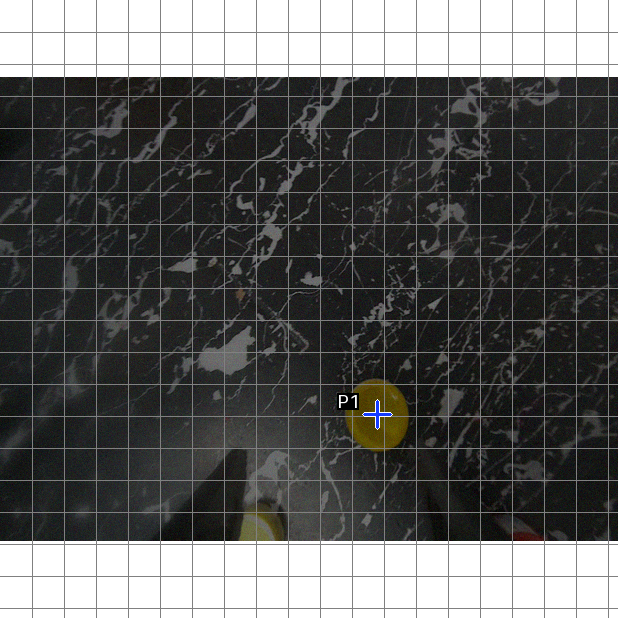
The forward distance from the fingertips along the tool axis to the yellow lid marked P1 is 3.3 cm.
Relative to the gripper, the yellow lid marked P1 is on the right.
